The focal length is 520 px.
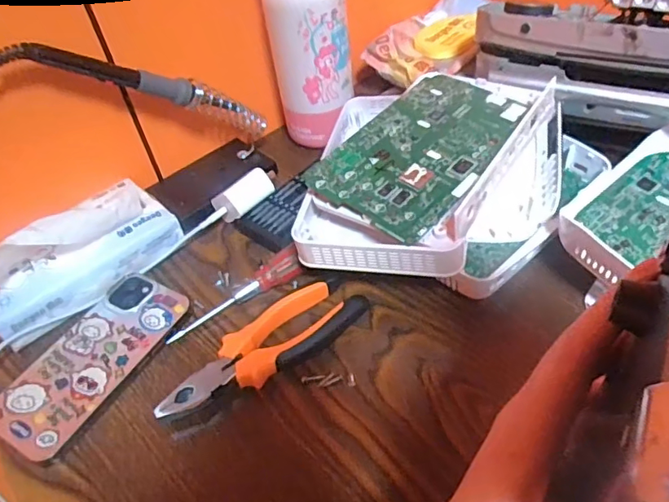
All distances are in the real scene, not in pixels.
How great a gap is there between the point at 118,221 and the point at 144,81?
11.2 cm

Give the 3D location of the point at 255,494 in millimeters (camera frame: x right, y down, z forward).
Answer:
(-47, 145, 313)

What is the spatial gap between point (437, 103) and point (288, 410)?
260mm

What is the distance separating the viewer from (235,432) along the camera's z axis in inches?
13.41

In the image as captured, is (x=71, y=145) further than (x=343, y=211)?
Yes

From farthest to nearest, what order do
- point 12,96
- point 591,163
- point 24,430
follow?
point 591,163, point 12,96, point 24,430

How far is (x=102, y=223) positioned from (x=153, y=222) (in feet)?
0.136

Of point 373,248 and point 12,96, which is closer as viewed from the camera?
point 373,248

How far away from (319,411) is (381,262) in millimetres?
107

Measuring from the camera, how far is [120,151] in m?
0.467

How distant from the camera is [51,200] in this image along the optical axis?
1.430ft

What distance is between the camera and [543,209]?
0.401 meters

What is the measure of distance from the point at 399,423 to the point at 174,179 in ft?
1.037

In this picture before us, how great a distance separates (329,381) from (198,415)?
9.0 cm

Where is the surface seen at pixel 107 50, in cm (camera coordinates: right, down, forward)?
(-17.8, -15.8, 41.4)

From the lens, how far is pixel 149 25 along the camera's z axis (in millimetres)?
431

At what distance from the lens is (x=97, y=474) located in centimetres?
32.8

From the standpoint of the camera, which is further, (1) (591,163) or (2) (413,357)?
(1) (591,163)

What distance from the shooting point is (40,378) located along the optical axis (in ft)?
1.195

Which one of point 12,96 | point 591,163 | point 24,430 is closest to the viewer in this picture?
point 24,430

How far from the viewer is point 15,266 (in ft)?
1.284

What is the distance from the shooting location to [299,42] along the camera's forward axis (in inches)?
18.05

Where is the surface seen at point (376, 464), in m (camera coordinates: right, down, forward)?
(0.025, 0.128, 0.313)
